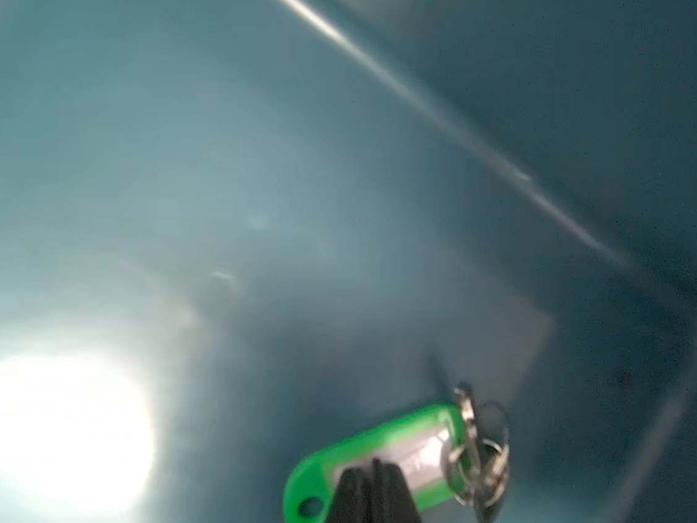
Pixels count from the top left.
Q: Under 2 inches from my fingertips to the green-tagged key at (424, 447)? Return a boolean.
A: true
